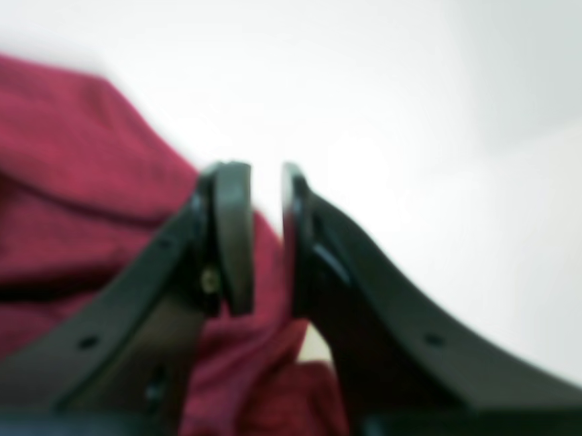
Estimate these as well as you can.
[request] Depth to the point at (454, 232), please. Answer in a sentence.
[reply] The point at (454, 232) sits about 19.0cm away.
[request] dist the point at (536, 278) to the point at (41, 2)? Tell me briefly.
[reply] About 30.1cm apart.
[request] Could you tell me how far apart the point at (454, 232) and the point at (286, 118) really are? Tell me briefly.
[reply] Around 10.3cm, point to point.
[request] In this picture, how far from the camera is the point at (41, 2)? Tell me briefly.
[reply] Around 19.4cm.
